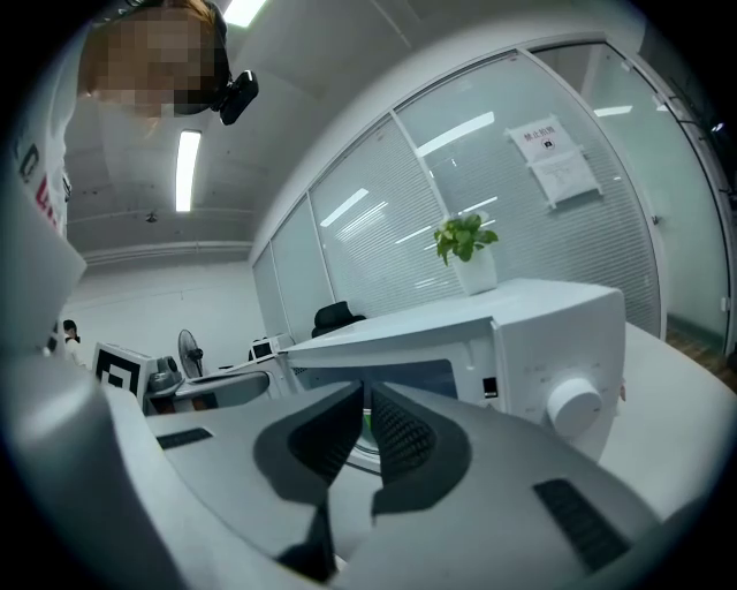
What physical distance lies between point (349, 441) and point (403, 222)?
112.4 centimetres

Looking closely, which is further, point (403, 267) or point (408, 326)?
point (403, 267)

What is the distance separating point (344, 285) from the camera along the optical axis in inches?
55.72

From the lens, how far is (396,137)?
97.6 cm

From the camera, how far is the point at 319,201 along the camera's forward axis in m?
1.51

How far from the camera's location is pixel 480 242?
0.23 metres

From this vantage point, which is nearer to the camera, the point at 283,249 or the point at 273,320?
the point at 283,249

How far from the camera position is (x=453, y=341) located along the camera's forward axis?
0.14m

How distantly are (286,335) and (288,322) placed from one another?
193 millimetres

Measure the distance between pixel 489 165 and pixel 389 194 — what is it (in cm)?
63.6

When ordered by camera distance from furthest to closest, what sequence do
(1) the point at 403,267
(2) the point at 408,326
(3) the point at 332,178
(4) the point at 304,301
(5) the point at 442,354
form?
(4) the point at 304,301
(3) the point at 332,178
(1) the point at 403,267
(2) the point at 408,326
(5) the point at 442,354

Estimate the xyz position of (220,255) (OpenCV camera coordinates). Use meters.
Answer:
(-2.795, -0.717, 2.629)

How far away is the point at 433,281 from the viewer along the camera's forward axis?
98.0 centimetres

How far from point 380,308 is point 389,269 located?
0.943 feet

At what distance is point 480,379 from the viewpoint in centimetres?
12.9

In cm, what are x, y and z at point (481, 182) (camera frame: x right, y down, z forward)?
(59.7, -59.0, 73.6)

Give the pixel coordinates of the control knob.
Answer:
(572, 407)

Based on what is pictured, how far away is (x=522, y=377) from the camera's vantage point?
0.09 m
